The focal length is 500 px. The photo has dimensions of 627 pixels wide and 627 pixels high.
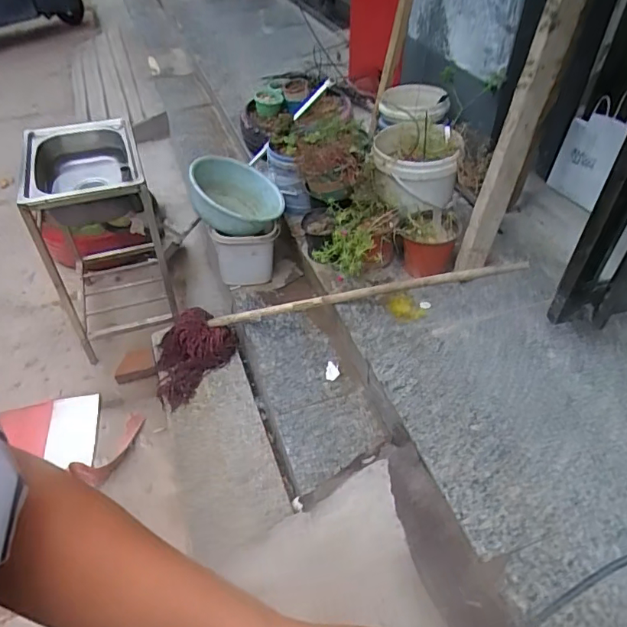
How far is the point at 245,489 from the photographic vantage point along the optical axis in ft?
4.731

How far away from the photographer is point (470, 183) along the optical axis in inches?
60.38

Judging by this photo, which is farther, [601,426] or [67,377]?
[67,377]

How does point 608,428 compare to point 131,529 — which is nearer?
point 131,529

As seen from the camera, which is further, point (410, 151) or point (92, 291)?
point (92, 291)

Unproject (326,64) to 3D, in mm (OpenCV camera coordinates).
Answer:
(58, -1074, 2164)

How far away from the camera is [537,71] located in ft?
3.916

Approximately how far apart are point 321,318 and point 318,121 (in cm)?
88.7

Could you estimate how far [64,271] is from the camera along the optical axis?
2150 mm

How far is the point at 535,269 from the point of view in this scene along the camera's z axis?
5.184ft

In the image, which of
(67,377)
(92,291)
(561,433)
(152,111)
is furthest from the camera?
(152,111)

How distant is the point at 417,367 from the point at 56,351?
1.365 meters

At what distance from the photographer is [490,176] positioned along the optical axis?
138.9 centimetres

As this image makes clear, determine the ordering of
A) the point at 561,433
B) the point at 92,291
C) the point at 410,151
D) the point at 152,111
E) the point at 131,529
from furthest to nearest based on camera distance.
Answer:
the point at 152,111 > the point at 92,291 > the point at 410,151 > the point at 561,433 > the point at 131,529

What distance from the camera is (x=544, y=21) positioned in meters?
1.137

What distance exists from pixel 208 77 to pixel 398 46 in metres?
1.130

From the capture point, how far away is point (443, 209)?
1539 mm

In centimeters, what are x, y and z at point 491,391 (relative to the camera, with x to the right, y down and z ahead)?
(47.3, 20.6, 133.5)

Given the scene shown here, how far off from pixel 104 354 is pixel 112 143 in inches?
29.71

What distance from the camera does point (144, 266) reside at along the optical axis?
83.52 inches

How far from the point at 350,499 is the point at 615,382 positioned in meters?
0.759

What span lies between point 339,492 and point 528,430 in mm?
504

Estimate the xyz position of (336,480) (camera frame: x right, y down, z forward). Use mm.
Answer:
(61, 450, 1350)
